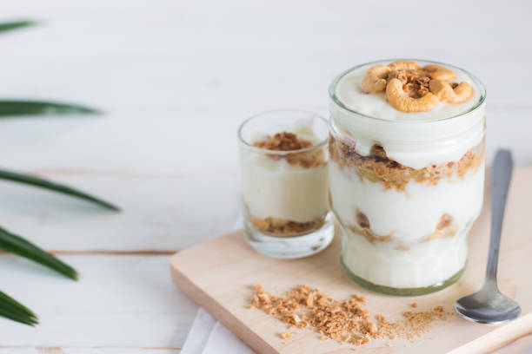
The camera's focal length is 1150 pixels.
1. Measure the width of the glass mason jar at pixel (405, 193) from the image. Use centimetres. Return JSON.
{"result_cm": 7.2}
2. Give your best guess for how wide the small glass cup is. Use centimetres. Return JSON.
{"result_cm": 4.5}
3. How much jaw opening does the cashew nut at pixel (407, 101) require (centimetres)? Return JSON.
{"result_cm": 1.3}
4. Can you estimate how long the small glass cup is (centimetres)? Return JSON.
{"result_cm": 7.8}
